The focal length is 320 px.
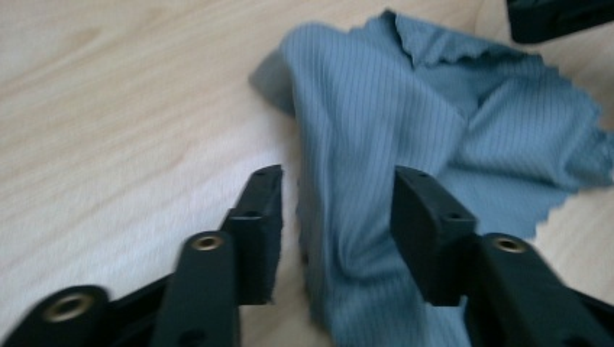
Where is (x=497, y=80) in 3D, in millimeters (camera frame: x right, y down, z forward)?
(111, -55, 182)

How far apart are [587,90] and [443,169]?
0.139 metres

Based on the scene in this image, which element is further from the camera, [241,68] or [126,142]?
[241,68]

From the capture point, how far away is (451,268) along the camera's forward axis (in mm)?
73

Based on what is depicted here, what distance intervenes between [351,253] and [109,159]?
4.39 inches

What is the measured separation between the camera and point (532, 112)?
168 millimetres

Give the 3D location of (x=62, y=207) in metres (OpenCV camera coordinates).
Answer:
(-0.099, 0.014, 0.126)

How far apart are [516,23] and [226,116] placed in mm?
154

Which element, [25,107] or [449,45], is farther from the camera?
[449,45]

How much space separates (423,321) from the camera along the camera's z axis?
0.321ft

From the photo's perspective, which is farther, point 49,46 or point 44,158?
point 49,46

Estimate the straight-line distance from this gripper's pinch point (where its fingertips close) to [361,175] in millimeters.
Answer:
20

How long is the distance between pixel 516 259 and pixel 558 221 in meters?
0.126

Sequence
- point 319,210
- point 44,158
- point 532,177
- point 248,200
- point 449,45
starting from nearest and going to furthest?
point 248,200 → point 319,210 → point 44,158 → point 532,177 → point 449,45

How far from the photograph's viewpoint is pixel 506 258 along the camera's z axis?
0.202ft

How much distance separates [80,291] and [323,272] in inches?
2.47

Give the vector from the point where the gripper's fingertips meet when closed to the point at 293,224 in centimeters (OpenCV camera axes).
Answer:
(-1.5, 1.4, 1.7)

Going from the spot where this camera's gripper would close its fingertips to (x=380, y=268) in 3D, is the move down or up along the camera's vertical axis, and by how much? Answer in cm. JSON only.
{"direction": "down", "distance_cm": 2.5}

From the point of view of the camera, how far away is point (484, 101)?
17.1cm

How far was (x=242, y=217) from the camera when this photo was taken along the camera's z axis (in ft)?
0.245

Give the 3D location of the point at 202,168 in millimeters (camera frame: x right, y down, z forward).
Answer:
(-48, -2, 142)

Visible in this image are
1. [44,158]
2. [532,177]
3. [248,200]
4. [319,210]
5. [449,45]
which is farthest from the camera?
[449,45]

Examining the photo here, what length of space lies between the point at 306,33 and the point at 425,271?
4.45 inches

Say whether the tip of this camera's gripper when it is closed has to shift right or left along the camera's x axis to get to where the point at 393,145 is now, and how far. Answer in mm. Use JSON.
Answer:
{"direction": "right", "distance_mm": 28}

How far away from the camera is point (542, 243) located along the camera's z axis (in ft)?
0.489

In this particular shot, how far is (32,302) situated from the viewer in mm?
110

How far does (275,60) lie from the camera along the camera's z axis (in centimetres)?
16.6
